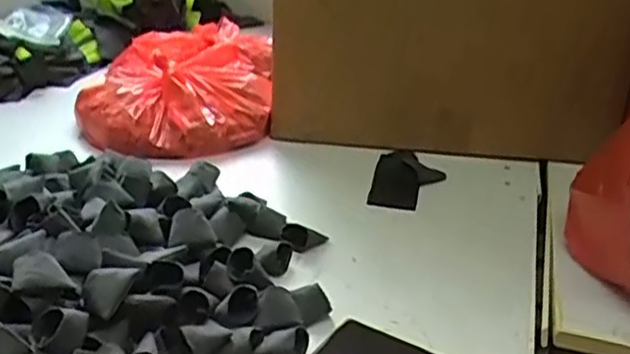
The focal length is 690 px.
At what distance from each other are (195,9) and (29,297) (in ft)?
3.168

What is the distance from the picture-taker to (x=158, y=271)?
56.8 centimetres

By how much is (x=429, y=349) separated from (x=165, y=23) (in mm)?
876

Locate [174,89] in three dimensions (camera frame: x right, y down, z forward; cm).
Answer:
(-18.4, -11.4, 90.5)

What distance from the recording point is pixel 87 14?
1.255 m

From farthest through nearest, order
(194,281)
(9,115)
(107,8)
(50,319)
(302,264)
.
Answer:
(107,8)
(9,115)
(302,264)
(194,281)
(50,319)

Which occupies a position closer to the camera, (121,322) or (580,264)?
(121,322)

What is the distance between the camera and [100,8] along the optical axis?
4.072 ft

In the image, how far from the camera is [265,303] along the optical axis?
586mm

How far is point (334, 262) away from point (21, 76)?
0.642m

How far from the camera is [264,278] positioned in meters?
0.626

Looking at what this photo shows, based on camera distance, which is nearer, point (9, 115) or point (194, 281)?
point (194, 281)

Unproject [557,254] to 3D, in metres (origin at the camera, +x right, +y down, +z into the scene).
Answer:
(0.240, 0.077, 0.692)

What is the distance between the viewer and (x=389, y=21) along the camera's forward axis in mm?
834

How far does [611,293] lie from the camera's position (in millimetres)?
633

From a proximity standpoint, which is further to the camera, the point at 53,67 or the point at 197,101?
the point at 53,67

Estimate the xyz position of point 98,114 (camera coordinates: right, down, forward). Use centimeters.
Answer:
(-28.0, -8.1, 89.4)

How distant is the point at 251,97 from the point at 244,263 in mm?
349

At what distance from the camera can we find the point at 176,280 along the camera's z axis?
57.8 cm

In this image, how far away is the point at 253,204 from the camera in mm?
718

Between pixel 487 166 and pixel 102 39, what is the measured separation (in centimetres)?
71.2

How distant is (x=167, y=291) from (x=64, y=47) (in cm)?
69.2

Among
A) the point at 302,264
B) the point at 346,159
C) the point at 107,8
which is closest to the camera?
the point at 302,264
